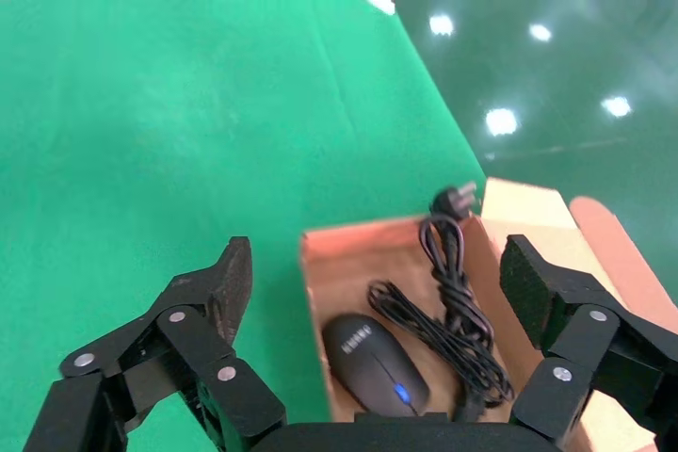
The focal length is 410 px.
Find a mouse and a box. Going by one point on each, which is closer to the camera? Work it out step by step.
Mouse: at (371, 364), depth ~ 33.1 cm
Box: at (354, 254), depth ~ 42.3 cm
Compare the depths: 33.1 < 42.3
Closer to the camera: mouse
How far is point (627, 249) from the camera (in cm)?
50.4
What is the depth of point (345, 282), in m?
0.40
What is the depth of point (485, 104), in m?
0.62
